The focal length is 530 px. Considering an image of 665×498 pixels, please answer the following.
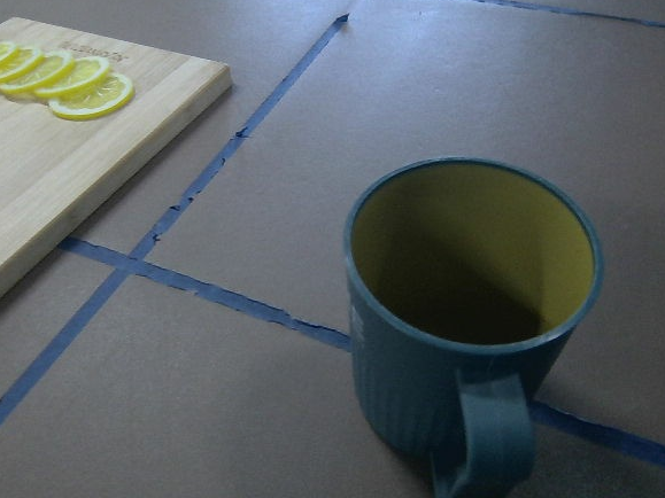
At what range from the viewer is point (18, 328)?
0.272m

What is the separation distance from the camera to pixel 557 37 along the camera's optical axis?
447 mm

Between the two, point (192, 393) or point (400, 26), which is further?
point (400, 26)

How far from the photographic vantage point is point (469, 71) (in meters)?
0.416

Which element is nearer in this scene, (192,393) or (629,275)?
(192,393)

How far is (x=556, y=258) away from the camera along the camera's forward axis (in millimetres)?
193

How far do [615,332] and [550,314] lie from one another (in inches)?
3.10

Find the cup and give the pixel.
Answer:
(466, 344)

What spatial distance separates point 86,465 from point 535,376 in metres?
0.184

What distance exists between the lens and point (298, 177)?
1.122 feet

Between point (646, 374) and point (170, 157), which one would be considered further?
point (170, 157)

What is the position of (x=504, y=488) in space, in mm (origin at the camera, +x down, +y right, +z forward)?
(67, 48, 150)

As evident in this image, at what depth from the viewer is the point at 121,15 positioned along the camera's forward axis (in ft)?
1.671

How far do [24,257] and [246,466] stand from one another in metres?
0.173

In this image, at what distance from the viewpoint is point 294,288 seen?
0.929 feet

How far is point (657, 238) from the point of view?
295mm

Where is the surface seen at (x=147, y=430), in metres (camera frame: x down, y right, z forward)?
(0.080, -0.081, 0.234)

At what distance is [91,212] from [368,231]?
20.6cm
